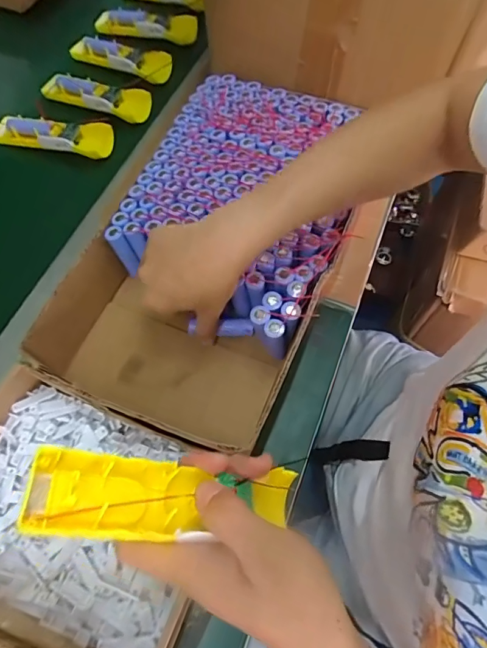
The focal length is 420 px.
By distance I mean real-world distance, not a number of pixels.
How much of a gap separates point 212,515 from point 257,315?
19.2cm

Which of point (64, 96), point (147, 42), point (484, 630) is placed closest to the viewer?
point (484, 630)

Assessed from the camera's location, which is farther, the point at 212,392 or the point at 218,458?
the point at 212,392

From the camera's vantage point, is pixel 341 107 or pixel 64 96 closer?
pixel 341 107

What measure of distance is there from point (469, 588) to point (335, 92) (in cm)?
50.0

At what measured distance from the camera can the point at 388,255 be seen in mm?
1328

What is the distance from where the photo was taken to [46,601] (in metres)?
0.32

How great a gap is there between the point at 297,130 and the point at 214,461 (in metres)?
0.37

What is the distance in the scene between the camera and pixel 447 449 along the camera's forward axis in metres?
0.25

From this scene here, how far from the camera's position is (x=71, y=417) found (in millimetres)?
377

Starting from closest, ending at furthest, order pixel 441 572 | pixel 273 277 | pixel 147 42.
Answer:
pixel 441 572
pixel 273 277
pixel 147 42

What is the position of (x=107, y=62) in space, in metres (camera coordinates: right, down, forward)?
(-0.200, -0.386, 0.622)

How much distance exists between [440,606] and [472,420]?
0.10 meters

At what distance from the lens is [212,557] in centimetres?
21.6

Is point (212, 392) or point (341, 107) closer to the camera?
point (212, 392)

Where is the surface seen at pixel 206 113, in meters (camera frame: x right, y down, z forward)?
(-0.043, -0.240, 0.481)

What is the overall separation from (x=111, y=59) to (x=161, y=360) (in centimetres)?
47.3

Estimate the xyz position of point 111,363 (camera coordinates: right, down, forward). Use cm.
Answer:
(-13.2, 4.0, 42.2)

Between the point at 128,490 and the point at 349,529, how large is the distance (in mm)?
299

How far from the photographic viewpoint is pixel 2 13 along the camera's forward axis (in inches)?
27.41

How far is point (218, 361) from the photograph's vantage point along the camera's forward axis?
432mm

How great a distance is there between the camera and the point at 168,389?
1.369 feet

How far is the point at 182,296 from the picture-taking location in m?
0.35
